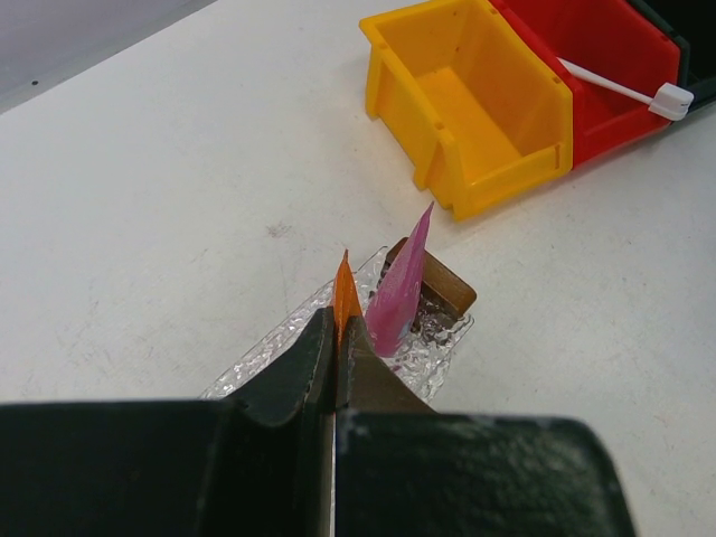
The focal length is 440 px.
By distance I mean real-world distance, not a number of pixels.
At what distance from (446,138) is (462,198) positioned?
0.163 ft

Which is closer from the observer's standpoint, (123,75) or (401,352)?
(401,352)

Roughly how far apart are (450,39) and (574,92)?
0.445ft

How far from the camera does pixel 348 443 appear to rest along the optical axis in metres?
0.032

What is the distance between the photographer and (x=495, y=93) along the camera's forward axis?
410mm

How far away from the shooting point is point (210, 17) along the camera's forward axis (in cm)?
46.2

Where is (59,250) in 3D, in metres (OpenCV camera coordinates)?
(-0.235, -0.019, 0.346)

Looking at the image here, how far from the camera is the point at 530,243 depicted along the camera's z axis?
0.378 meters

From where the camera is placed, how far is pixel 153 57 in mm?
434

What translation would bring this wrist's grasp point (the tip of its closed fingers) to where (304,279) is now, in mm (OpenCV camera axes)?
(-35, -13, 201)

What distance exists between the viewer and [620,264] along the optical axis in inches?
14.76

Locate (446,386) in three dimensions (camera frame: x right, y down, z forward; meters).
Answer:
(0.067, 0.083, 0.324)

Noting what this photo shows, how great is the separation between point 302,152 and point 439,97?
15.0 centimetres

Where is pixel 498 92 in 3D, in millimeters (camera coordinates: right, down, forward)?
(132, -168, 405)

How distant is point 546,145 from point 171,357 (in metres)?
0.350

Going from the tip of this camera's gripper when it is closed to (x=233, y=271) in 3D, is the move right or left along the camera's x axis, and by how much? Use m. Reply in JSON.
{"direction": "left", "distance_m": 0.092}

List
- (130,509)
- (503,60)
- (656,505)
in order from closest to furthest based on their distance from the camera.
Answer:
(130,509), (656,505), (503,60)

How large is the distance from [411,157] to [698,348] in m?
0.283

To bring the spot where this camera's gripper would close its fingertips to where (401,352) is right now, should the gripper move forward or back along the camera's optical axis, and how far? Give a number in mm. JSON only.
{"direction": "forward", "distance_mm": 173}

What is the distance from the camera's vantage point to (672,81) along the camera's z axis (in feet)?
1.251

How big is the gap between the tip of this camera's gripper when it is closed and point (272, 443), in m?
0.106

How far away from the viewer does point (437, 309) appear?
0.881 ft

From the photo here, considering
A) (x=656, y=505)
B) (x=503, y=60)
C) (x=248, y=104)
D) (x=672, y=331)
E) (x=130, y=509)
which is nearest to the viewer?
(x=130, y=509)

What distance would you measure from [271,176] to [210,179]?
0.052 m

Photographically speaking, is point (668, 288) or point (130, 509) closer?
point (130, 509)

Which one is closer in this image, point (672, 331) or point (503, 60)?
point (672, 331)

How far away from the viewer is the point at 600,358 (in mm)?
340
